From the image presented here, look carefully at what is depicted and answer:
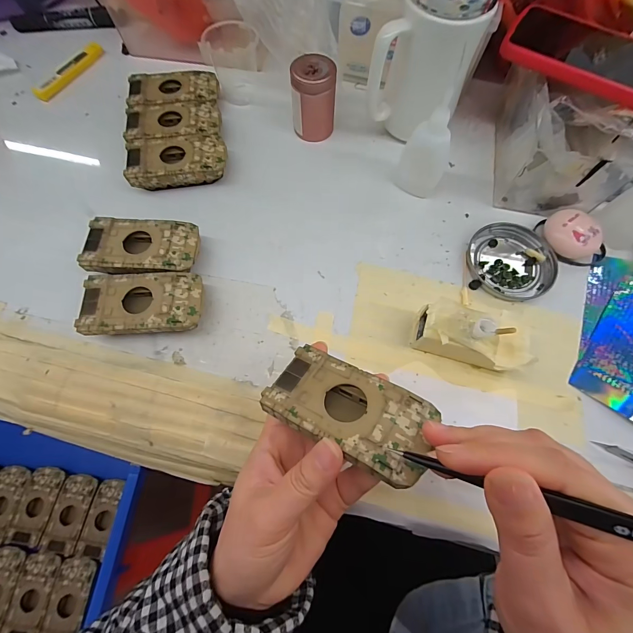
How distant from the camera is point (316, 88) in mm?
314

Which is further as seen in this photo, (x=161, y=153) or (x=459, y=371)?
(x=161, y=153)

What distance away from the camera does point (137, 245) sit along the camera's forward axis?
0.949 feet

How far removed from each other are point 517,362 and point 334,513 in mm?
168

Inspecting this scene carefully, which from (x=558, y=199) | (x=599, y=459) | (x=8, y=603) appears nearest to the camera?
(x=599, y=459)

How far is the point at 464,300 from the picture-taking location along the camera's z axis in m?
0.292

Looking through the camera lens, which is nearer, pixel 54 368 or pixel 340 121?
pixel 54 368

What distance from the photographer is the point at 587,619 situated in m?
0.121

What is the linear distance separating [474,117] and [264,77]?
0.262m

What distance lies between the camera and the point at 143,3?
1.196 ft

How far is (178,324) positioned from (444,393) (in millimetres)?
222

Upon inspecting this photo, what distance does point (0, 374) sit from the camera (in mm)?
266

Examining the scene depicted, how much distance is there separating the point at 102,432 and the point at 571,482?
0.955ft

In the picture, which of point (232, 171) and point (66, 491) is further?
point (66, 491)

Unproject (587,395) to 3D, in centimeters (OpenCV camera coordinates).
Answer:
(21.9, 6.4, 26.3)

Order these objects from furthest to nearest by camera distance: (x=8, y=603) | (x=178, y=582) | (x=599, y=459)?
(x=8, y=603), (x=599, y=459), (x=178, y=582)

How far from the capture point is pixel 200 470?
0.805ft

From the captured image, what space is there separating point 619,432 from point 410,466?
20.7cm

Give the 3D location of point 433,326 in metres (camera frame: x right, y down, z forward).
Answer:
(0.089, 0.008, 0.247)

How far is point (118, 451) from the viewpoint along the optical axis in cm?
24.9

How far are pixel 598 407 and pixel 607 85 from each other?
279 millimetres

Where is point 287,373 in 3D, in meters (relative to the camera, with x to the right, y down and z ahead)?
(-0.018, 0.036, 0.204)

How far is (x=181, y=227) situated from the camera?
0.295m
